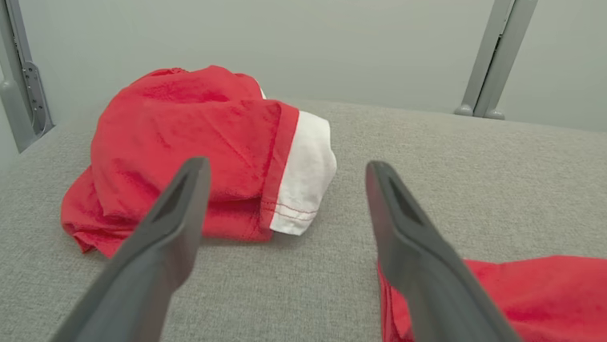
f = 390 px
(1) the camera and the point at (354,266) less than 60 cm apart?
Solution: Yes
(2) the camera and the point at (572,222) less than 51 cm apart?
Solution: Yes
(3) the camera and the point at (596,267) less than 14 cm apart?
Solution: No
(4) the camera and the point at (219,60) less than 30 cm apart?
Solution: No
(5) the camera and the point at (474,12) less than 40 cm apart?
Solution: No
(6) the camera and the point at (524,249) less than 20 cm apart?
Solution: No
